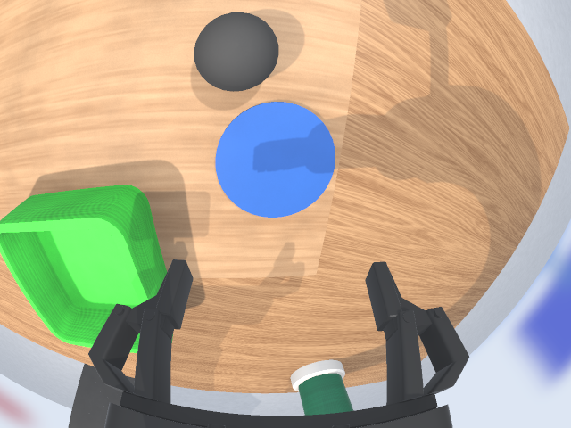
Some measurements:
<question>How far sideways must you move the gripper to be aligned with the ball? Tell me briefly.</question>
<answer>Just about 0.020 meters left.</answer>
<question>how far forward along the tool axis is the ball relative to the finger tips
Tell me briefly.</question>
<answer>0.058 meters ahead.</answer>
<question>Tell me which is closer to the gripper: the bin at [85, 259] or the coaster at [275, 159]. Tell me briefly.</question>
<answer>Closer one's the coaster.</answer>
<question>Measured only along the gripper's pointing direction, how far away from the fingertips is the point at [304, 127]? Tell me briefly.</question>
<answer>Approximately 0.098 meters.</answer>
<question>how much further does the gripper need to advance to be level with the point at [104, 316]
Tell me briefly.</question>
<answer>It's 0.022 meters.</answer>
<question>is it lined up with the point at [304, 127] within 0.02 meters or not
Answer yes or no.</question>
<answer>no</answer>
